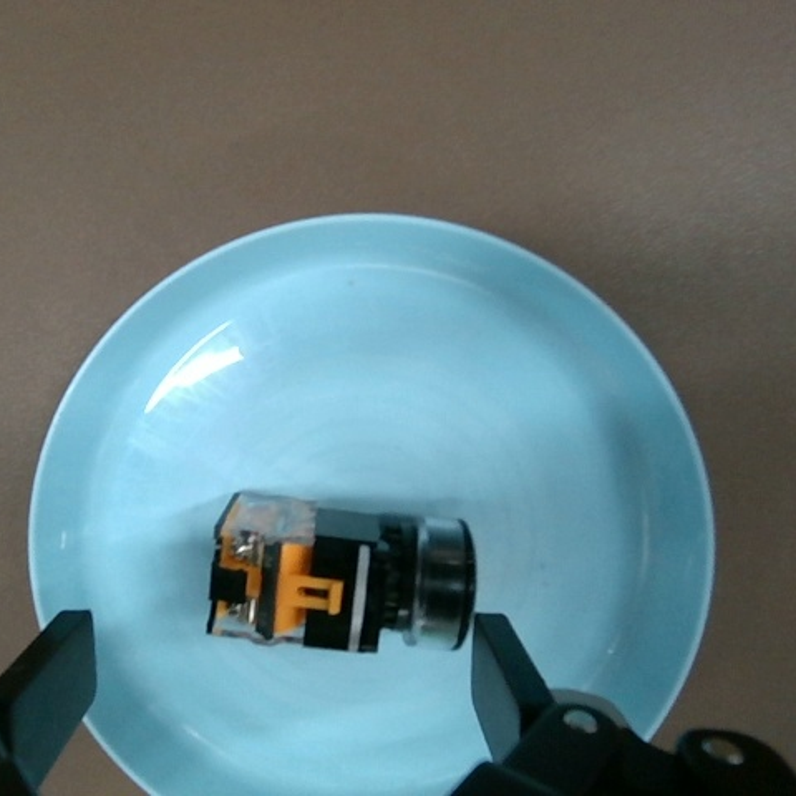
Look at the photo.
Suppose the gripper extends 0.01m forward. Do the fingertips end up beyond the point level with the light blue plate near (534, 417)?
Nope
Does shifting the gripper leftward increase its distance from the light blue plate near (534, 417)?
Yep
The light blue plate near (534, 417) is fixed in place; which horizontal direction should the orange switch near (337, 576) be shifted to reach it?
Right
